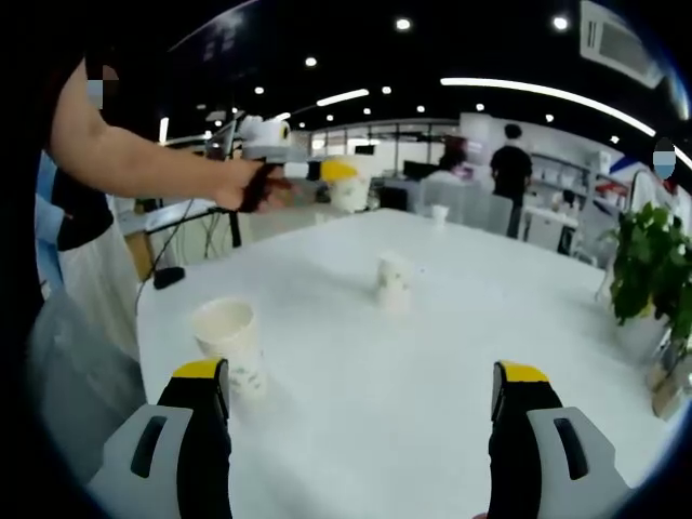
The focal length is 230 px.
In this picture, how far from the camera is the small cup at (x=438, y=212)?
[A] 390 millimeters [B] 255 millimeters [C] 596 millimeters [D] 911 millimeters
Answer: [D] 911 millimeters
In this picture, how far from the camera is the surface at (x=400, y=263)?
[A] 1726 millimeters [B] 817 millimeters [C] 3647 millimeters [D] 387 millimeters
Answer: [D] 387 millimeters
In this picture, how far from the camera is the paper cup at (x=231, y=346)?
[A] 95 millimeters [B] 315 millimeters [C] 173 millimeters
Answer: [C] 173 millimeters
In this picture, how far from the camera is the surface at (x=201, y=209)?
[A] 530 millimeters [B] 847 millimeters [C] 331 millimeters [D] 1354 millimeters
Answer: [A] 530 millimeters
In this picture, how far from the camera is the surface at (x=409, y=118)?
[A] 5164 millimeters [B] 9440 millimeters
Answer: [A] 5164 millimeters
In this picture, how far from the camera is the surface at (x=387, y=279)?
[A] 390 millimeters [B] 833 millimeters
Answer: [A] 390 millimeters
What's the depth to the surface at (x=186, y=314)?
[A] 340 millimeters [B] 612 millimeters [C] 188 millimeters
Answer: [A] 340 millimeters
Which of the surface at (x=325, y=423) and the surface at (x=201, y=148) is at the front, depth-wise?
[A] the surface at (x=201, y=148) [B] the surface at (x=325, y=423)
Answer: [B] the surface at (x=325, y=423)
